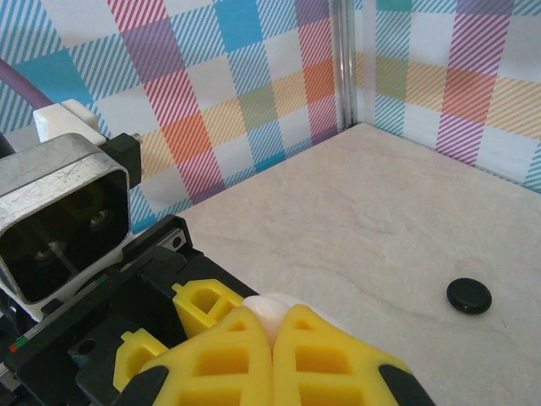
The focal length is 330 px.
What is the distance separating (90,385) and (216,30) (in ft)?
2.11

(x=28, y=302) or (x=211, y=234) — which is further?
(x=211, y=234)

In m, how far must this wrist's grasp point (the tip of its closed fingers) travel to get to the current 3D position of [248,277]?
0.44

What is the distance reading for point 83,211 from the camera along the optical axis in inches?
3.89

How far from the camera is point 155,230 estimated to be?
167 mm

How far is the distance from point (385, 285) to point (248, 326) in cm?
43.0

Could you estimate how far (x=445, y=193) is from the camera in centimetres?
58.6

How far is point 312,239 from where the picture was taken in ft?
1.84

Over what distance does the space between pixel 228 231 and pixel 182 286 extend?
0.48m

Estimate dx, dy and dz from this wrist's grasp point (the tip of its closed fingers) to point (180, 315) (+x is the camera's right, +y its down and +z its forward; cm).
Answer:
(-3.7, 1.1, 4.3)

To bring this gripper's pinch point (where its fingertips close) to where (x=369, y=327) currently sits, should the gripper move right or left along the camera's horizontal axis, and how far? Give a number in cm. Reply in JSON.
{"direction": "right", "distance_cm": 13.1}

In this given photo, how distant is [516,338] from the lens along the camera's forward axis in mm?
378

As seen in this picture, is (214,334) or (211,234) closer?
(214,334)

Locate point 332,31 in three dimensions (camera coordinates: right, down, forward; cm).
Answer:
(15.1, -39.3, 75.3)

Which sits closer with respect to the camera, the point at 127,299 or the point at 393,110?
the point at 127,299

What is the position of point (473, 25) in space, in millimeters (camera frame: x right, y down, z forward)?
(336, -289, 533)

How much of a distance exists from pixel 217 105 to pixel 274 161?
0.707 ft

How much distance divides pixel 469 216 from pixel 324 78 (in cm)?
46.2

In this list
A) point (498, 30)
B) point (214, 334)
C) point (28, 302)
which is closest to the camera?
point (214, 334)

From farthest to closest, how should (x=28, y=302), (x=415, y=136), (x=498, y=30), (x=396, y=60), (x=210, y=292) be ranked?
1. (x=415, y=136)
2. (x=396, y=60)
3. (x=498, y=30)
4. (x=210, y=292)
5. (x=28, y=302)

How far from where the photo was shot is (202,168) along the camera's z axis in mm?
743

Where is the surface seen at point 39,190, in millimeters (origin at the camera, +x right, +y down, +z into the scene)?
(-60, -4, 87)

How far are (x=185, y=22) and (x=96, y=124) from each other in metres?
0.55

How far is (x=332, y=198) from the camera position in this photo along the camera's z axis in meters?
0.63

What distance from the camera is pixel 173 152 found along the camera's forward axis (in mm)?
689

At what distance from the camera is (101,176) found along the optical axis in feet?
0.32

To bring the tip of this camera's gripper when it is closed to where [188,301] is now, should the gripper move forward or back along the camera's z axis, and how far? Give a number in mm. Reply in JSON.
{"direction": "forward", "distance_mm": 39}
